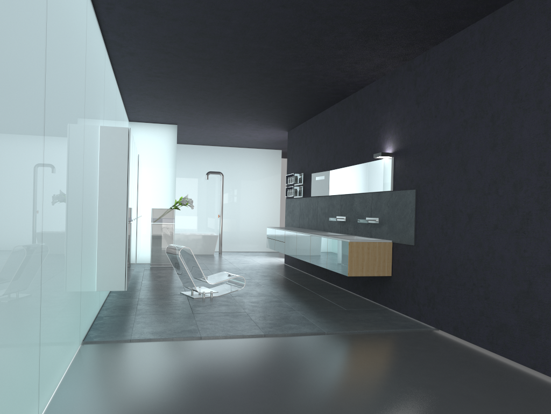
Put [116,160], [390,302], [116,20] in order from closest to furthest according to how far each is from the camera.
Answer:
[116,20] → [116,160] → [390,302]

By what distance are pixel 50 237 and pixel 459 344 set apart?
15.0 feet

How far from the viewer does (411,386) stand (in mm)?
4199

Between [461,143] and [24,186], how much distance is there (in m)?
4.89

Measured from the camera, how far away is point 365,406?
374cm

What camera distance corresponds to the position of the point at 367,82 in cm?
836

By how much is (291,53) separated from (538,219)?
4034 millimetres

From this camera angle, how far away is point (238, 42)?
655 cm

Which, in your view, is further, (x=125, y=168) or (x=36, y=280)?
(x=125, y=168)

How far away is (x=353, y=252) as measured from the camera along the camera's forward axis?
7332 mm

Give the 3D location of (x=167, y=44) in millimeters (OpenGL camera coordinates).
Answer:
(-1512, 2420, -6687)

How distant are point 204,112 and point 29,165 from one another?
342 inches

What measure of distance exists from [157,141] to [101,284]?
23.3 ft

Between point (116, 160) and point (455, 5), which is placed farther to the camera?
point (116, 160)

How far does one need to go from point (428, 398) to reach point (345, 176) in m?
5.86

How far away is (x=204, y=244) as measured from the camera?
15833mm

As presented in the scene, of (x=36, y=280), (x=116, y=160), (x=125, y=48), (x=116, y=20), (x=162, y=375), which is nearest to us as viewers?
(x=36, y=280)

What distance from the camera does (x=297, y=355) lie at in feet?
16.5

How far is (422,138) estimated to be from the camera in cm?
673

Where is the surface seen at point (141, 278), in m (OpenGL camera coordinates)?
(-2.84, -1.29, -10.13)

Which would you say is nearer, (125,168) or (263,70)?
(125,168)

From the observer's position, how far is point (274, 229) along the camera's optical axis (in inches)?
470

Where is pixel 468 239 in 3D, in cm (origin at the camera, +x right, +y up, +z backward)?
(230, -26, -568)
